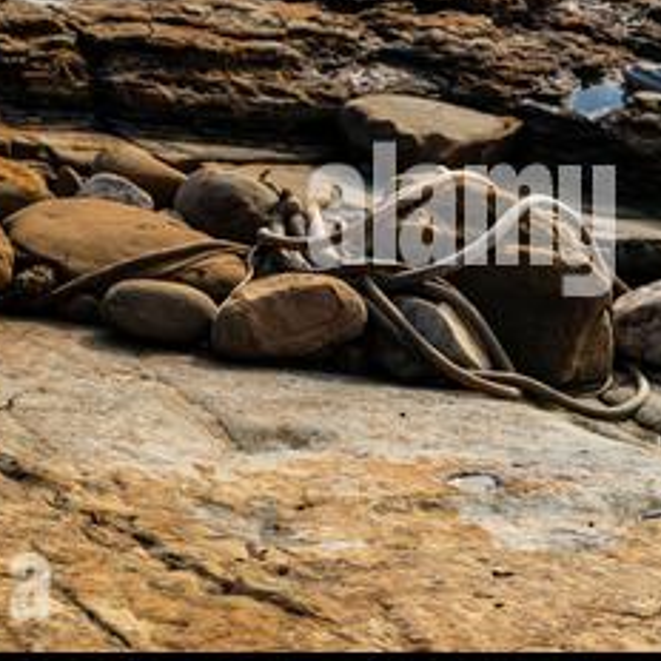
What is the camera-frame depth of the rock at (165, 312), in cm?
411.7
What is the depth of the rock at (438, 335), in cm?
426.6
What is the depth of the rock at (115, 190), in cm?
493.4
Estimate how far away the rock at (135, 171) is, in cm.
513.3
